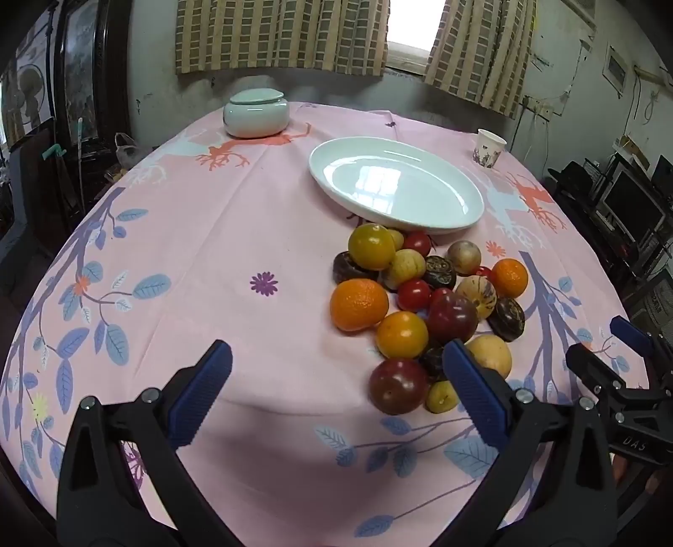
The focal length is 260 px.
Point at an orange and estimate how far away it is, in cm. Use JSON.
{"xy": [358, 302], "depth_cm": 18.1}
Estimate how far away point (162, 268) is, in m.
0.212
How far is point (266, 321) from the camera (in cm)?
20.0
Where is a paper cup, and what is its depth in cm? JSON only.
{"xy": [489, 147], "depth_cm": 44.4}
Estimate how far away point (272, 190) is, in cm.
31.7
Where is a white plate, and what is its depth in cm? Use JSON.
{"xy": [391, 183], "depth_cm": 36.0}
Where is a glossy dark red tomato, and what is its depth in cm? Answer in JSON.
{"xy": [414, 291], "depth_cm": 21.3}
